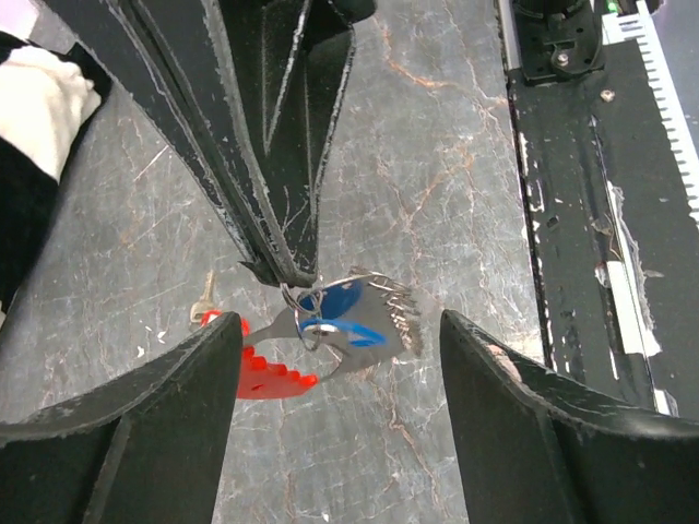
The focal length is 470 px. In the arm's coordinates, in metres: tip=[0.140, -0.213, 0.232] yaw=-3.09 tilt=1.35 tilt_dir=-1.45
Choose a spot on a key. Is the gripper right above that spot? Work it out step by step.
Key: pixel (203, 306)
Going straight down, the gripper lands at: (434, 418)
Gap right in the image ≈ -0.203 m
Gap up in the image ≈ 0.110 m
Image right, in the arm's axes = (cos(yaw), sin(yaw)) = (cos(-3.09), sin(-3.09)) = (-0.999, -0.052)
Image up, in the arm's axes = (-sin(yaw), cos(yaw)) = (0.052, -0.999)
Move = gap right × image right + gap up × image up = -0.203 × (-0.999, -0.052) + 0.110 × (0.052, -0.999) = (0.209, -0.099) m
Target = tip + move = (0.140, -0.213) + (0.209, -0.099) = (0.349, -0.312) m
Distance to move = √(0.209² + (-0.099)²) = 0.231 m
Lined up (within 0.02 m)? 0.231 ≥ 0.02, so no
